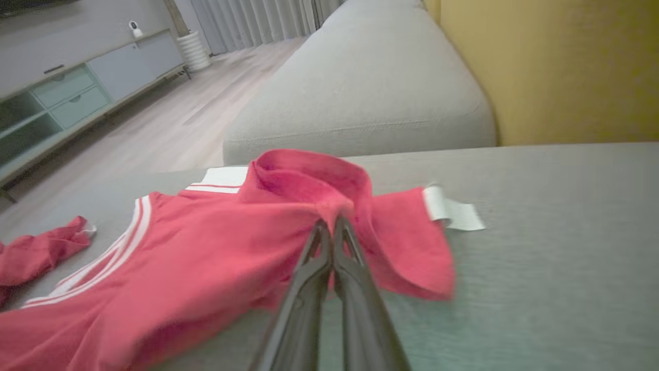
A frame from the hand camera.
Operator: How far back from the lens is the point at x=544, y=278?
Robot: 0.16 m
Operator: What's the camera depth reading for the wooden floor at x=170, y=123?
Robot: 1.77 m
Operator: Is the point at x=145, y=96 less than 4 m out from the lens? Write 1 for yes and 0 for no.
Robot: 1
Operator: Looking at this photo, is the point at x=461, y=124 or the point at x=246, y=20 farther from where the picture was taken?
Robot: the point at x=246, y=20
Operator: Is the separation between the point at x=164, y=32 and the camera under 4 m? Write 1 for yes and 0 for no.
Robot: 1
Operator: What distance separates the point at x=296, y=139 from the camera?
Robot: 0.49 m
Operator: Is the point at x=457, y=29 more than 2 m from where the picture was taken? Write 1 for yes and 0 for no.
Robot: 0
